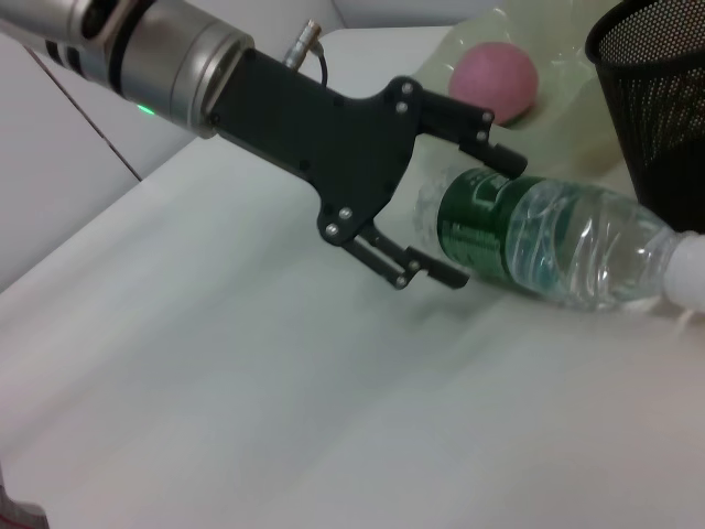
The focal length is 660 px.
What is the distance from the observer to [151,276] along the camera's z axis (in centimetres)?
63.6

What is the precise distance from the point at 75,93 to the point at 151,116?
3.69 inches

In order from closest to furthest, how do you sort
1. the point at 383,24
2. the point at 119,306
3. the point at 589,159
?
1. the point at 589,159
2. the point at 119,306
3. the point at 383,24

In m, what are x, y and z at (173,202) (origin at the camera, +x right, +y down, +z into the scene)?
(-0.209, -0.072, 0.753)

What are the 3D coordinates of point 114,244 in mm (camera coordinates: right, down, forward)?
(-273, -25, 745)

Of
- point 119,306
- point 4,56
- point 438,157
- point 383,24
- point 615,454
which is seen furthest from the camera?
point 383,24

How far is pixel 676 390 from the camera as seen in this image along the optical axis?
29.0cm

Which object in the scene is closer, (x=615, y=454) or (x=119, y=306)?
(x=615, y=454)

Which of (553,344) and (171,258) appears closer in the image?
(553,344)

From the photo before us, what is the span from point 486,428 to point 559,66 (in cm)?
31.7

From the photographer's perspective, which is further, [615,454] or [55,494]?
[55,494]

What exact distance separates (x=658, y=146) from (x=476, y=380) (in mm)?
146

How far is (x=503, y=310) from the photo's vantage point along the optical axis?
1.234ft

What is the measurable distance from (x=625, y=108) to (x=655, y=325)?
4.09 inches

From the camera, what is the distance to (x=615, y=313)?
13.27 inches

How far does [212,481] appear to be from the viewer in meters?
0.390

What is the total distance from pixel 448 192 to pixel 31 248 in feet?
2.124

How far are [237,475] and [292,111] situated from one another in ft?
0.682

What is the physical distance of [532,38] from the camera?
0.526 m

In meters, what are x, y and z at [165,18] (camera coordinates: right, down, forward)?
(-0.087, -0.111, 0.302)

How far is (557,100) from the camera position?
497 mm

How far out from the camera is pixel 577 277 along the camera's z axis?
1.012 ft

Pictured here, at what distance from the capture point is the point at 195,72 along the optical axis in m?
0.303
